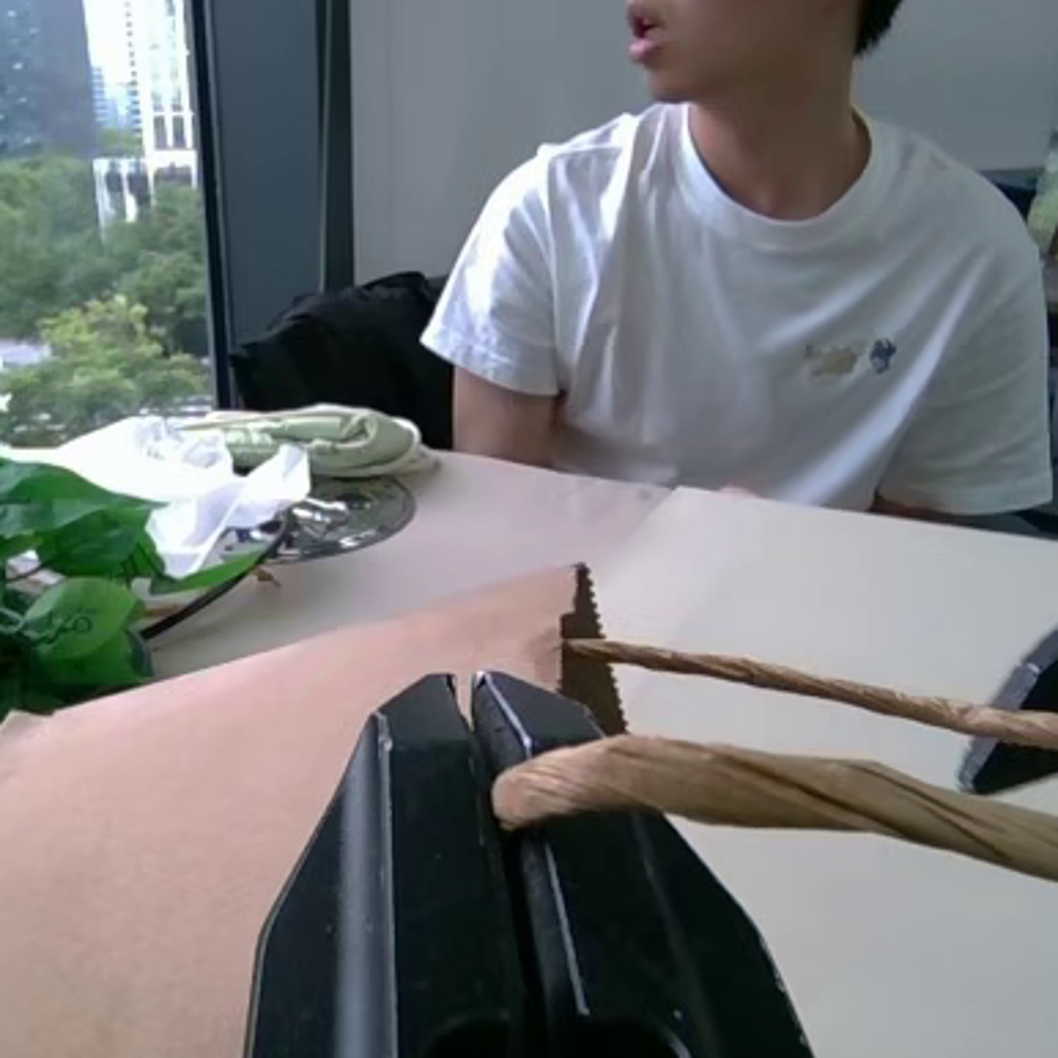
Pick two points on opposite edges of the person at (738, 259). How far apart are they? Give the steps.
Actual size ~ 46.1 cm
Endpoints: (456, 259), (1040, 259)
Size in the image = 1040 - 456 = 584 px
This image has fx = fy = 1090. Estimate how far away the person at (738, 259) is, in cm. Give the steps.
Depth = focal length * actual size / size in the image = 1090 * 46.1 / 584 = 86.0 cm
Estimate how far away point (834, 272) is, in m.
0.837
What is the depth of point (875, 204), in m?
0.823
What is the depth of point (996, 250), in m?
0.823
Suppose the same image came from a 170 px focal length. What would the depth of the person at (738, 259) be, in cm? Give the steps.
Depth = focal length * actual size / size in the image = 170 * 46.1 / 584 = 13.4 cm
